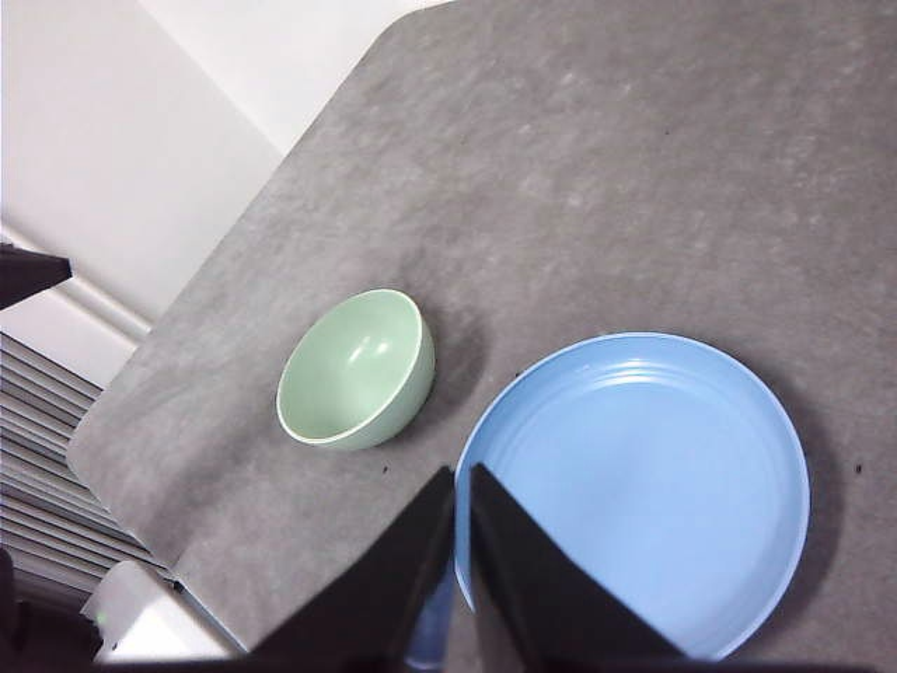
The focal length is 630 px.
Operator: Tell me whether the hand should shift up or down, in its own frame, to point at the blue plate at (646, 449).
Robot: down
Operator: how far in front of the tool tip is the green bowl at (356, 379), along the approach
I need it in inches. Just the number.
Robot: 15.3
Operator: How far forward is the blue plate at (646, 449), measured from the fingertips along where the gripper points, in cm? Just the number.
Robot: 21.9
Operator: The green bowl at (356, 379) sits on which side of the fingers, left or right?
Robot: left
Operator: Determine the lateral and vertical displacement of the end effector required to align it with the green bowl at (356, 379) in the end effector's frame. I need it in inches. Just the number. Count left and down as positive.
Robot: [3.5, 6.3]
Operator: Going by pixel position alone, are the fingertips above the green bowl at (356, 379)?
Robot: no
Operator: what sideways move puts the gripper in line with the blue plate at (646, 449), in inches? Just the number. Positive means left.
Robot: -4.3
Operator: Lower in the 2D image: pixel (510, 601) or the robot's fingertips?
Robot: pixel (510, 601)
